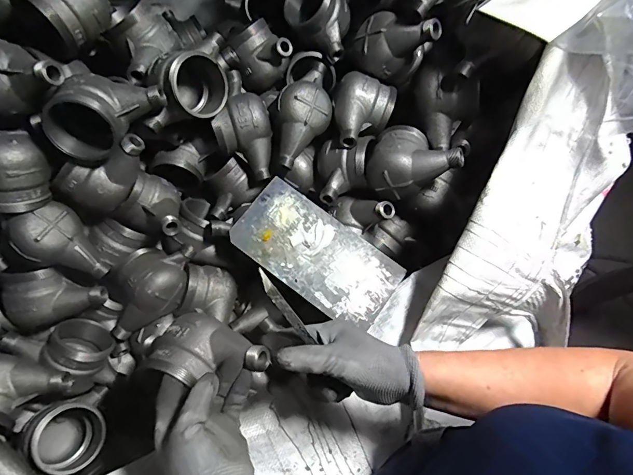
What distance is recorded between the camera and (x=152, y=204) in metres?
0.548

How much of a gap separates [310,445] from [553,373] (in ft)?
0.896

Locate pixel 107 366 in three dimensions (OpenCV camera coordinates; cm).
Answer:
(-30.1, 18.5, 55.9)

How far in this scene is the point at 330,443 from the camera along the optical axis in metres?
0.465

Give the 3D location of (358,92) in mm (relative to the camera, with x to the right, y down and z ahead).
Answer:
(59, -206, 551)

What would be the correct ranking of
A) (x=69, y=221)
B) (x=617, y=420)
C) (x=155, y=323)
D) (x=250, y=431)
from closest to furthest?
(x=617, y=420) → (x=250, y=431) → (x=69, y=221) → (x=155, y=323)

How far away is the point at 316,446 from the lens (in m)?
0.459

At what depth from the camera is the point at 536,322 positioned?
512 mm

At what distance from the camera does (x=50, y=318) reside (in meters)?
0.537

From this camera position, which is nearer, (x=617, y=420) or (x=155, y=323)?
(x=617, y=420)

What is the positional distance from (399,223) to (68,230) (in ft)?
1.551

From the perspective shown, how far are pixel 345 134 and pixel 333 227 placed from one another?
0.135m

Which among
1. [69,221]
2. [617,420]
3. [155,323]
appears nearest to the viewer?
[617,420]

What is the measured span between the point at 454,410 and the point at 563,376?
98 mm

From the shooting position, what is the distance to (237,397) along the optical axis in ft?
1.253

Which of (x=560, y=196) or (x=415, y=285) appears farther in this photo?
(x=415, y=285)

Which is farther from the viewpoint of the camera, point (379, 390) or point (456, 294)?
point (456, 294)

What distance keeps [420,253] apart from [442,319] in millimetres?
167

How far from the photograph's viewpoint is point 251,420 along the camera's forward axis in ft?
1.439

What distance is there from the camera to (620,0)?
1.232 ft

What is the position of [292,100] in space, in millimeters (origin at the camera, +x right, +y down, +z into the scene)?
(-33, -191, 541)

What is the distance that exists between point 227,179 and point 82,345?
1.069 ft

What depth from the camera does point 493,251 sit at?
18.01 inches
